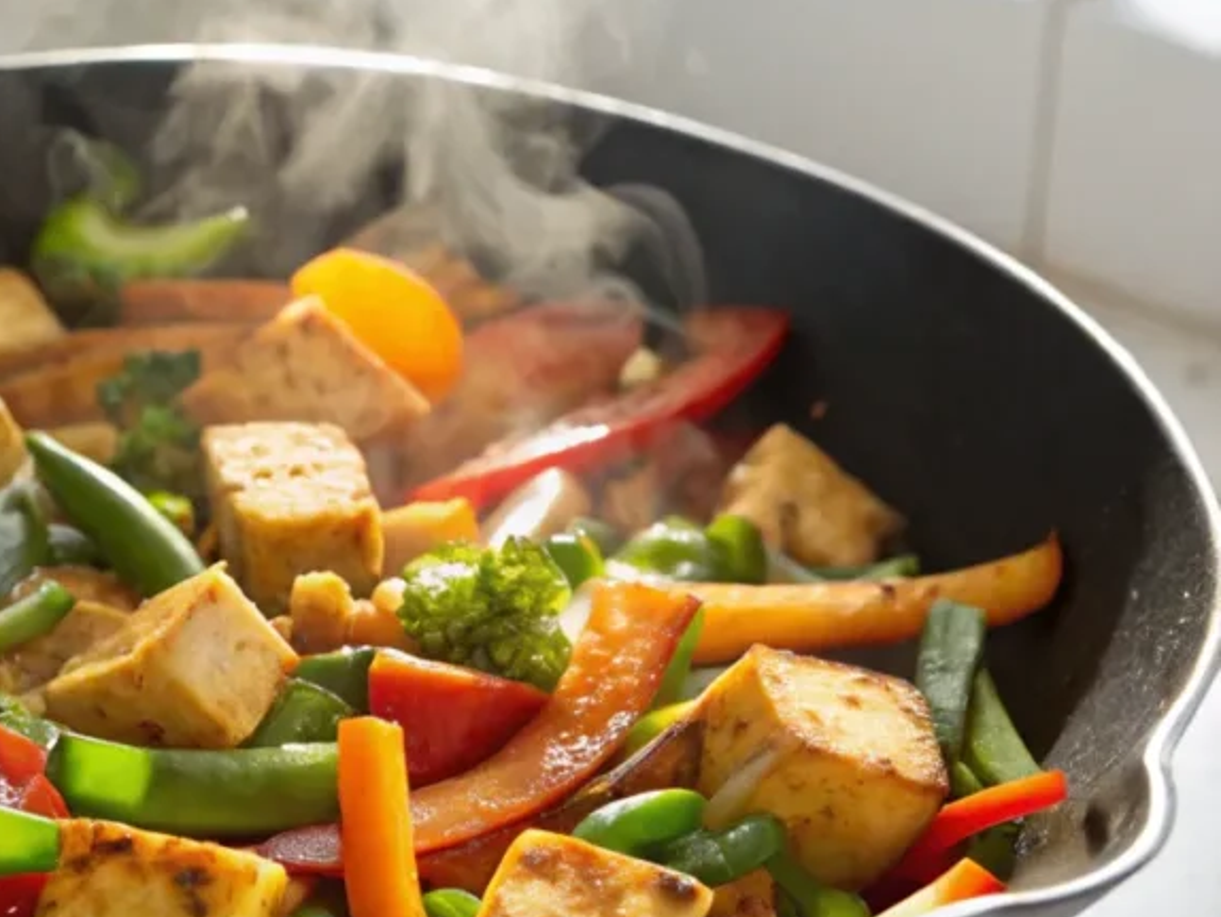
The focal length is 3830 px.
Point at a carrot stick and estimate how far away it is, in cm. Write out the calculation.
Pixel: (868, 605)
Edges: (703, 632), (1060, 579)
Size in pixels = sqrt((1060 - 703)**2 + (632 - 579)**2) = 361 px
Actual size ~ 5.6 cm
Depth = focal length * actual size / size in pixels = 3830 * 5.6 / 361 = 59.4 cm
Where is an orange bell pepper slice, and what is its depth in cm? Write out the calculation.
Pixel: (541, 743)
Edges: (300, 873), (696, 611)
Size in pixels = sqrt((696 - 300)**2 + (873 - 611)**2) = 475 px
Actual size ~ 6.9 cm
Depth = focal length * actual size / size in pixels = 3830 * 6.9 / 475 = 55.6 cm
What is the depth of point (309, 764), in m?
0.54
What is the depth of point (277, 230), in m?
0.70
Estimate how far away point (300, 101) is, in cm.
68.0
